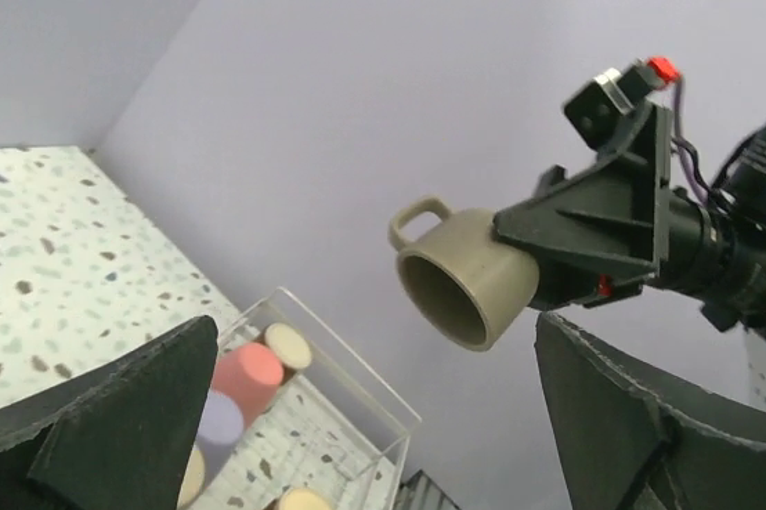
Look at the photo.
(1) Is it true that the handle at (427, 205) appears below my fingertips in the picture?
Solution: No.
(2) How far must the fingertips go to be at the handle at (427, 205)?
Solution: 15.3 centimetres.
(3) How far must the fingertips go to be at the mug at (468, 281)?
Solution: 9.5 centimetres.
